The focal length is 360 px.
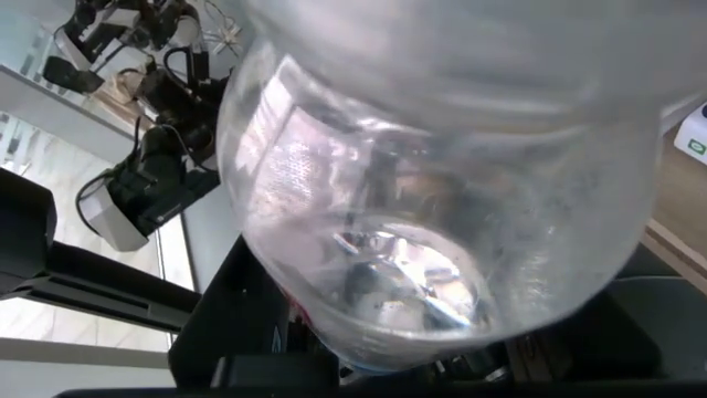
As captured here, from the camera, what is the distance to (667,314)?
0.90 meters

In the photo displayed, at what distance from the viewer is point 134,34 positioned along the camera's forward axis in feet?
4.84

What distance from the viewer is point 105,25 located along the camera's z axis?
137.4 cm

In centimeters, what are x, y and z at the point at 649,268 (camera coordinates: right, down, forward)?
(78.9, 18.5, 95.3)

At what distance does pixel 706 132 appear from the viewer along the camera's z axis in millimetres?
382

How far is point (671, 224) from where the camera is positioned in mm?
410

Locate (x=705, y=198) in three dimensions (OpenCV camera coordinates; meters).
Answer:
(0.397, 0.000, 0.403)

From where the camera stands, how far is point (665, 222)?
41.4 centimetres

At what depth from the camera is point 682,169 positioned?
426mm

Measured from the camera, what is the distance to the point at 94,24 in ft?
4.45

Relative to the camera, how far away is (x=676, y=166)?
0.43m
